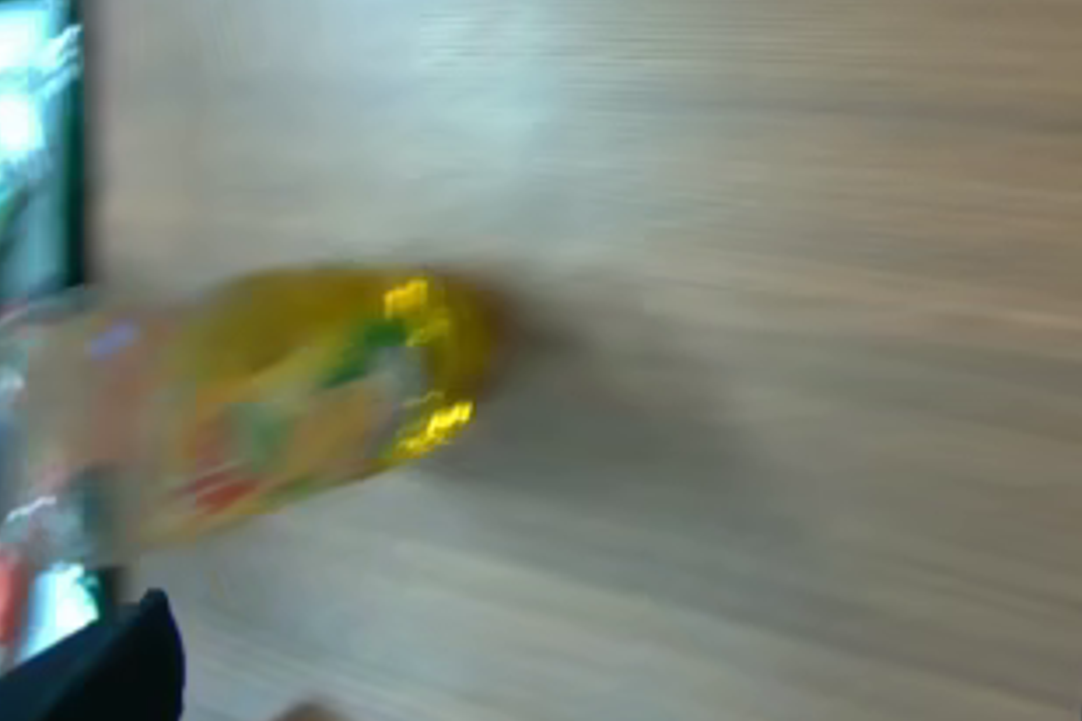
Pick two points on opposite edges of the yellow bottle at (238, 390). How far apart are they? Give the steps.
Physical span ≈ 5.1 cm
Endpoints: (209, 295), (274, 505)
Span in pixels = √((274 − 209)² + (505 − 295)²) = 220 px
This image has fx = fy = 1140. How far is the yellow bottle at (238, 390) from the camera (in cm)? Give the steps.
Depth = focal length × physical span ÷ span in pixels = 1140 × 5.1 ÷ 220 = 26.4 cm
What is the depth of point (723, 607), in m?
0.300
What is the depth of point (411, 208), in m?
0.336
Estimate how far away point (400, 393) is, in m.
0.298
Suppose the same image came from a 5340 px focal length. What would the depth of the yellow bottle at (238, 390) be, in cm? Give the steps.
Depth = focal length × physical span ÷ span in pixels = 5340 × 5.1 ÷ 220 = 123.8 cm
